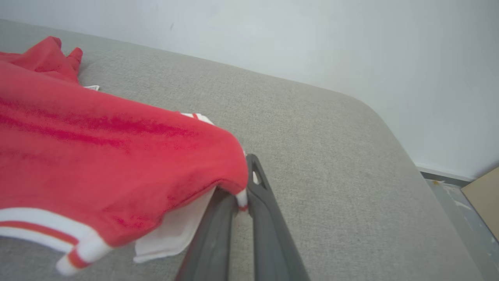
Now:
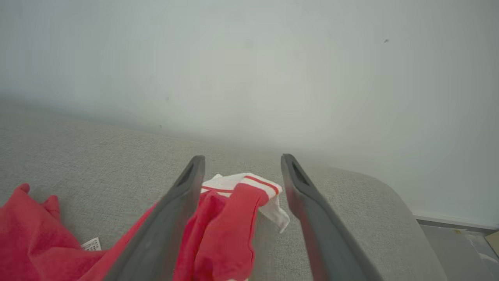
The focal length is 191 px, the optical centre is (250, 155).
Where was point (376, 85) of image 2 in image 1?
[338, 18]
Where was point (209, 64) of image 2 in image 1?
out of view
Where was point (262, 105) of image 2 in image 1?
[243, 34]
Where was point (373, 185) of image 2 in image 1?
[331, 93]
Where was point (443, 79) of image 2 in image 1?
[392, 15]
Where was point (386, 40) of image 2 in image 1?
out of view
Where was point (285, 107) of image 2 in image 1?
[263, 36]
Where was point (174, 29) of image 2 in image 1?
out of view
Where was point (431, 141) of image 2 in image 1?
[386, 79]
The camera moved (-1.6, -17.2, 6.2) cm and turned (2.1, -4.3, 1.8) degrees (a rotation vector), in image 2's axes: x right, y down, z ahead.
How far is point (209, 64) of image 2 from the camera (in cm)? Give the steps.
In image 1: out of view, so can't triangulate
Estimated depth: about 36.0 cm
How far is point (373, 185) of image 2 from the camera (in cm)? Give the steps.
In image 1: (331, 93)
Lens distortion: small
With the camera's turn undone = (331, 93) rotated by (-2.1, 4.3, -1.8) degrees = (345, 96)
Disparity in y = 96 - 185 = -89 px
Pixels from centre = 96 - 155 = -59 px
Depth = (focal length * move down - pixels from centre * move ahead) / disparity = (191 * (-17.2) - (-59) * 6.2) / (-89) = (-3285.2 - (-365.8)) / (-89) = -2919.4 / (-89) = 32.8 cm
